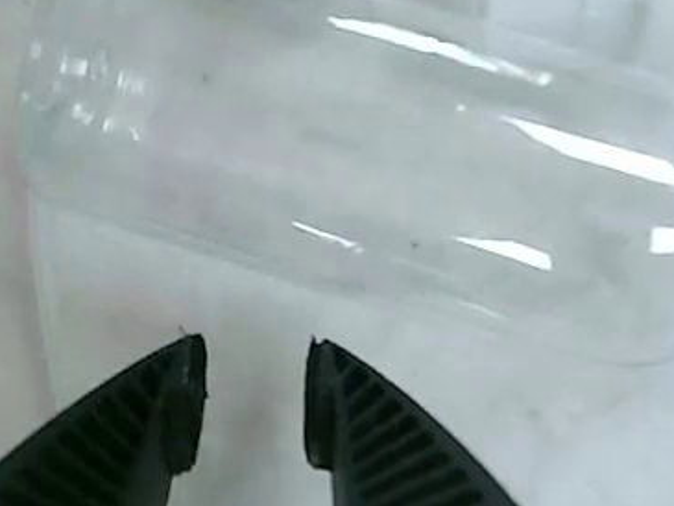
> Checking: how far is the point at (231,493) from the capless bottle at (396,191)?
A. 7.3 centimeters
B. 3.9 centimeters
A
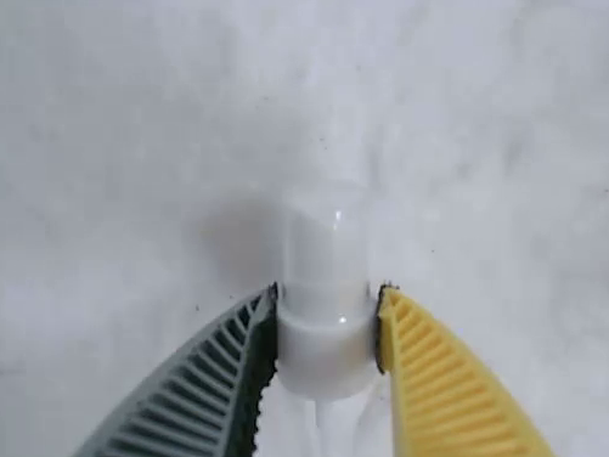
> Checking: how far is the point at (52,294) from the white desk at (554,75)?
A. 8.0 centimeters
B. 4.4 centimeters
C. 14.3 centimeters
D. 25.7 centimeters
C
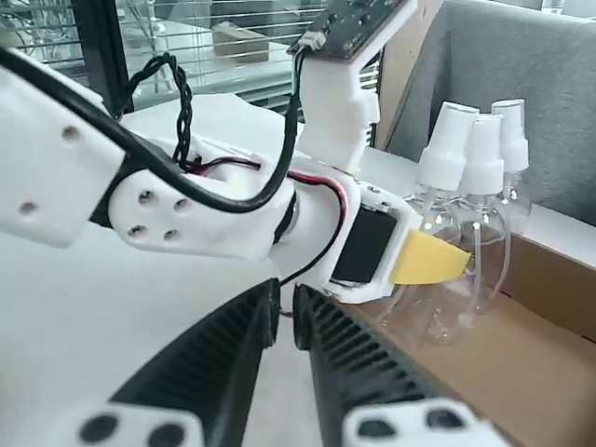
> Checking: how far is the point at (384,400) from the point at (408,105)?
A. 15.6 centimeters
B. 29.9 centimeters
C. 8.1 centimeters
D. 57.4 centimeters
D
